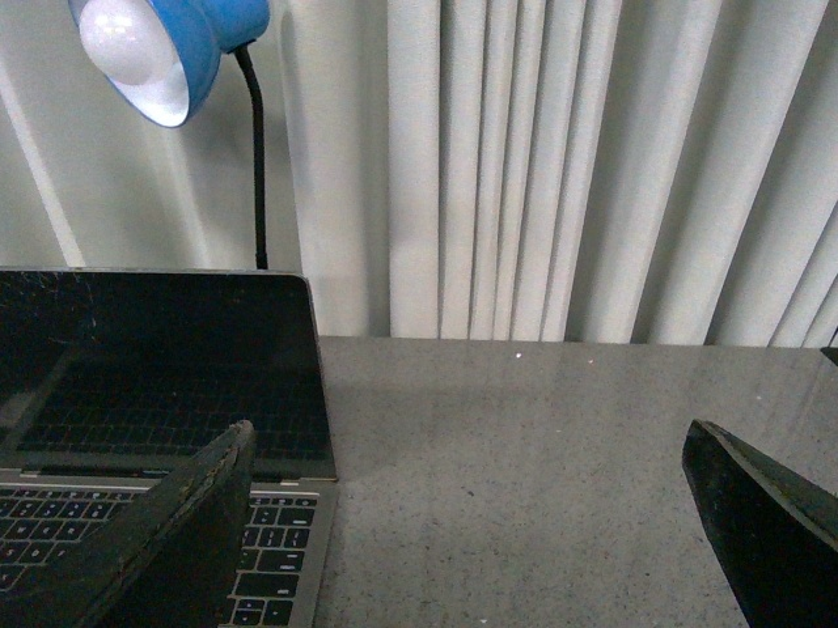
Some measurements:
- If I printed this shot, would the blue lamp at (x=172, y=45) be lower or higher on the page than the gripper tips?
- higher
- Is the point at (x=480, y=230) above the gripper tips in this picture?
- yes
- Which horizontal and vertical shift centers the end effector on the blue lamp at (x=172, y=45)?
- 0.175 m left and 0.056 m up
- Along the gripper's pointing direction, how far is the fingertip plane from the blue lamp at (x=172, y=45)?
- roughly 0.317 m
